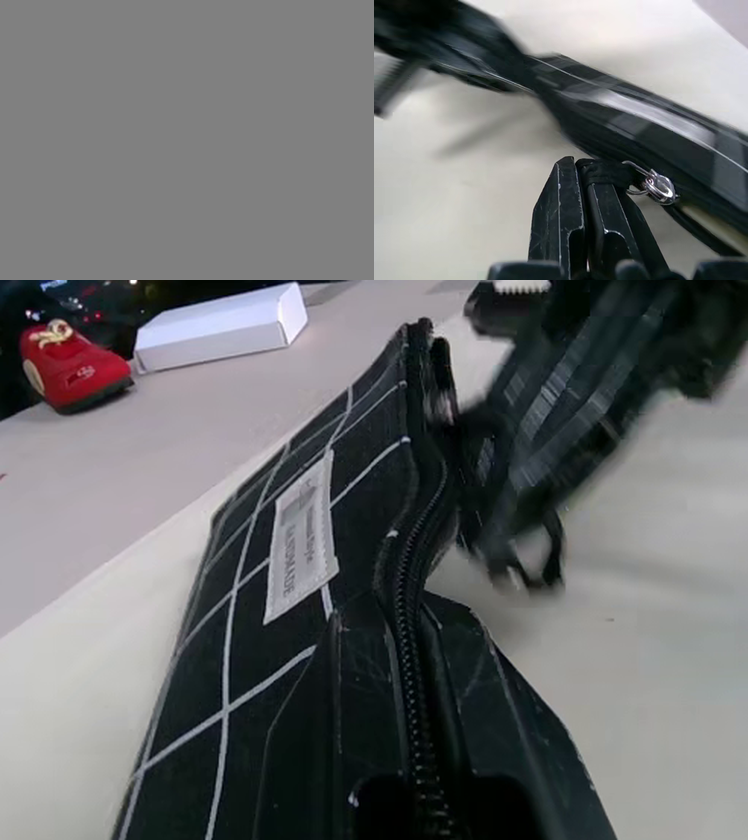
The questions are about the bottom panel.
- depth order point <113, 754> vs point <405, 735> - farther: point <113, 754>
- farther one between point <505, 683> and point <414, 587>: point <414, 587>
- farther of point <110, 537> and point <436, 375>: point <110, 537>
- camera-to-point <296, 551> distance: 6.5 inches
